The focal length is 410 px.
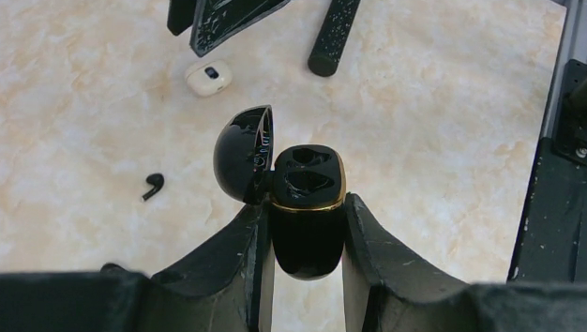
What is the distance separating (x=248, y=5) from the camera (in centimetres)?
29.6

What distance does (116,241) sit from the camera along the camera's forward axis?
39.5 centimetres

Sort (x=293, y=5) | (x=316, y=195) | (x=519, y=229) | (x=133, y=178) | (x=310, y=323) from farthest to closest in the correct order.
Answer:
1. (x=293, y=5)
2. (x=519, y=229)
3. (x=133, y=178)
4. (x=310, y=323)
5. (x=316, y=195)

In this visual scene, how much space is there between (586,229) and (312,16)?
17.70 inches

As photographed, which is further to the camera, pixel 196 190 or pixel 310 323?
pixel 196 190

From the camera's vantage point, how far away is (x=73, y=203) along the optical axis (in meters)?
0.41

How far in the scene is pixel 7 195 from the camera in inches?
15.86

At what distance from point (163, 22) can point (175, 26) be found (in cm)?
22.1

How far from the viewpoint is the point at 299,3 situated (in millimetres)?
596

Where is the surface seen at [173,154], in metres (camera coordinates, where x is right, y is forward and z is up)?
(-0.130, 0.448, 0.013)

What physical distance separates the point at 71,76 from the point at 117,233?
20.9 centimetres

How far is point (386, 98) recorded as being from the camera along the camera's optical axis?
52.8 centimetres

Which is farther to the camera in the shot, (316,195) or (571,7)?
(571,7)

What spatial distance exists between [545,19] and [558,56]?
8.7 centimetres

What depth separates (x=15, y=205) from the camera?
399mm

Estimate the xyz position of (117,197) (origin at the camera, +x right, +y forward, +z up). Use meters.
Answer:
(-0.178, 0.417, -0.031)

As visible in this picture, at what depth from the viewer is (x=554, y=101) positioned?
56.4 cm

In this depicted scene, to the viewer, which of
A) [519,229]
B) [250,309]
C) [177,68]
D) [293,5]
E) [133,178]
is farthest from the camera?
[293,5]

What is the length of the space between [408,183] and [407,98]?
0.13 meters

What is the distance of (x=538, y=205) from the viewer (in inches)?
18.76

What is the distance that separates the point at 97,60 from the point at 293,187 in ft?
1.53

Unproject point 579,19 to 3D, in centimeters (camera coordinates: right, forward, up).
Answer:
(50.1, 67.5, 25.6)

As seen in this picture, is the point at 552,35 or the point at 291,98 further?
the point at 552,35
